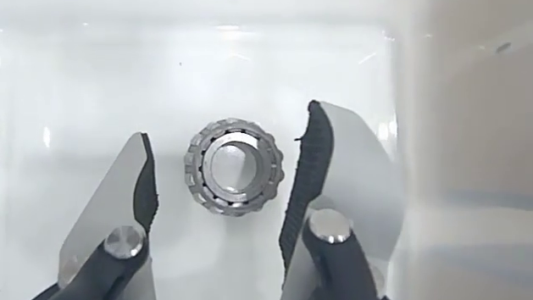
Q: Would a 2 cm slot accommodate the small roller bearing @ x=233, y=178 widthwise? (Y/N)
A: N
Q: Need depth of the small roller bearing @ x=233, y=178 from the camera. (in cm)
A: About 15.8 cm from the camera.
